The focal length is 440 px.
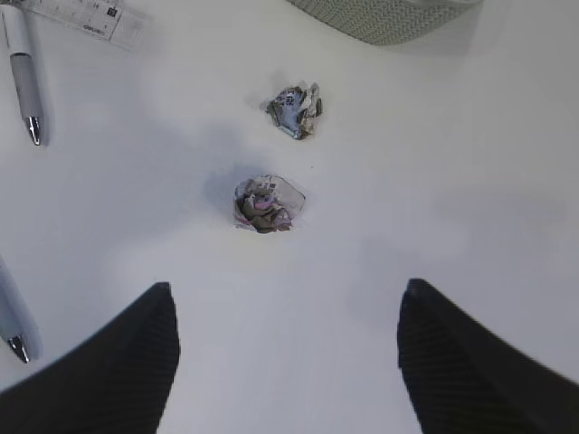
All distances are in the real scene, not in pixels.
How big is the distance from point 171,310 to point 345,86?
0.271 metres

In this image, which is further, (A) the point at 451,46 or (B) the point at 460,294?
(A) the point at 451,46

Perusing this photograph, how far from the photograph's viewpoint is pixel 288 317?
305mm

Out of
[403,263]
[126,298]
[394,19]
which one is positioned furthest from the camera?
[403,263]

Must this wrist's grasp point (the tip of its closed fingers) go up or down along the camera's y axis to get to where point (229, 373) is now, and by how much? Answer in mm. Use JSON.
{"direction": "down", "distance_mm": 87}

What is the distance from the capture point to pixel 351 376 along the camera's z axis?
0.312m

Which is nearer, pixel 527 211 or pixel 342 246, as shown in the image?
pixel 342 246

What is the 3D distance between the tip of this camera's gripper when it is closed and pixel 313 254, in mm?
197

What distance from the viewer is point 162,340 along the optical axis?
10.4 centimetres

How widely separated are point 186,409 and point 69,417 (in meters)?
0.238

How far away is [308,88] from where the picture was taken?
1.099ft

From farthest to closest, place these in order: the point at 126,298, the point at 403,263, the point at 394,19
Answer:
1. the point at 403,263
2. the point at 394,19
3. the point at 126,298

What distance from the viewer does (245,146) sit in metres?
0.313

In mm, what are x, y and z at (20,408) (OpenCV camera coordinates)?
(-40, 30, 65)

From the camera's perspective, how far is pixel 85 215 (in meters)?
0.275

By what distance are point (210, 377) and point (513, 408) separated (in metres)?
0.248

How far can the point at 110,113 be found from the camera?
28.9cm

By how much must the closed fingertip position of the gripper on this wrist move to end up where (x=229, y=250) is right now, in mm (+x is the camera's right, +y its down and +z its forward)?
(-40, 9, 178)

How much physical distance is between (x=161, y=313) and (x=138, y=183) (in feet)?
0.657

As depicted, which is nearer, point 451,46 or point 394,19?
point 394,19

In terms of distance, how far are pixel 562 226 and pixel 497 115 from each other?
4.40 inches

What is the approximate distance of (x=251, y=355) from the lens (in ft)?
0.963

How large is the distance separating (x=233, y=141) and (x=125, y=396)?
0.239 meters

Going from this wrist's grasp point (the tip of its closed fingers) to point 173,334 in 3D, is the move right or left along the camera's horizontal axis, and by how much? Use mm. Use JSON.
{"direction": "left", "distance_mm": 28}

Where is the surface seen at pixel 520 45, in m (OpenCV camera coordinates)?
(0.208, -0.140, 0.406)

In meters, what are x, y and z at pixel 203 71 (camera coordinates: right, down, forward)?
(-0.061, -0.090, 0.312)

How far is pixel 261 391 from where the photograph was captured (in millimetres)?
292
